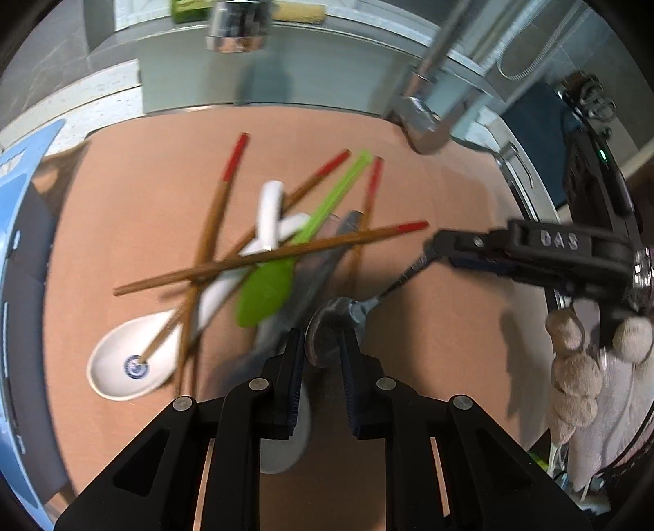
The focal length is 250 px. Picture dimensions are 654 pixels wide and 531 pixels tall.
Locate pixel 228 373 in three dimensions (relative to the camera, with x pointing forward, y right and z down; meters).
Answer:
(0.127, -0.054, 0.058)

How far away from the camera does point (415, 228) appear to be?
0.628 feet

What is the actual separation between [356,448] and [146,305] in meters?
0.158

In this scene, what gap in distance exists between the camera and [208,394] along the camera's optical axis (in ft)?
0.393

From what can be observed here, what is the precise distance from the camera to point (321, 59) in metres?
0.211

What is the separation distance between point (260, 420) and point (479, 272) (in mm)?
220

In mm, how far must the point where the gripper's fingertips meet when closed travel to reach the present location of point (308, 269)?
46

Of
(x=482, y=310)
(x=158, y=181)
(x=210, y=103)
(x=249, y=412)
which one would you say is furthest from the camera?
(x=210, y=103)

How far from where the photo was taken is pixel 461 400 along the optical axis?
0.062 meters

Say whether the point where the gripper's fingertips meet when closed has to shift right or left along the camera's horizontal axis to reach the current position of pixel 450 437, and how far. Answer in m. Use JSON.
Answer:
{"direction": "right", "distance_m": 0.038}

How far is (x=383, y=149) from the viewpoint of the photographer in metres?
0.223

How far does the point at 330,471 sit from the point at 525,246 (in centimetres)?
17.0

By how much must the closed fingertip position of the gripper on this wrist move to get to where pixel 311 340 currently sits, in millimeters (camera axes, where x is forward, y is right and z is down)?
(2, -6, 3)

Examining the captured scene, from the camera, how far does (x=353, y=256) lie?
17.2cm

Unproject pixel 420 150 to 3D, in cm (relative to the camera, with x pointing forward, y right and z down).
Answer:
(23.2, 10.5, -12.9)

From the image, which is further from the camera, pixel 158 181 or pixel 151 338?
pixel 158 181

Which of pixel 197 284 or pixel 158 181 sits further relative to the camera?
pixel 158 181

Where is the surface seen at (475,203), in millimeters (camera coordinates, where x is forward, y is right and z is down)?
(238, 171, -75)

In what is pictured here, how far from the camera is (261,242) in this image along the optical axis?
132 mm

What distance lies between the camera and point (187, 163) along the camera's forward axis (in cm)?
16.6

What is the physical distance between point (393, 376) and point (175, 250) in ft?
0.537

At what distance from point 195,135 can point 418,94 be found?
0.235 metres

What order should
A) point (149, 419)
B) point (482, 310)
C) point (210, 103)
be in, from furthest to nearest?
point (210, 103)
point (482, 310)
point (149, 419)

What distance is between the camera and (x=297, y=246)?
0.443ft

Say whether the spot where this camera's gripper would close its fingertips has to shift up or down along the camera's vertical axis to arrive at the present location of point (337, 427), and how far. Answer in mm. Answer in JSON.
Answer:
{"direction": "down", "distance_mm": 60}

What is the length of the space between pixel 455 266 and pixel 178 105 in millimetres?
346

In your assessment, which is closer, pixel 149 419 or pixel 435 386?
pixel 149 419
